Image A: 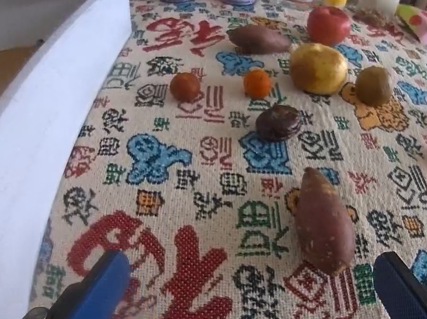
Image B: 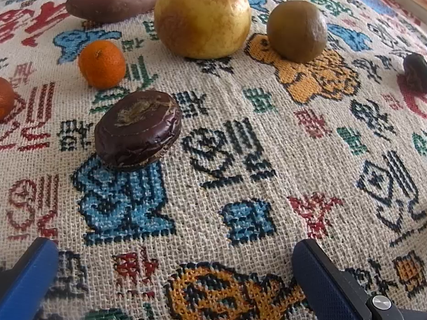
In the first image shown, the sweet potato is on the right.
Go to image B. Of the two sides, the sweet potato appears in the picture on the left.
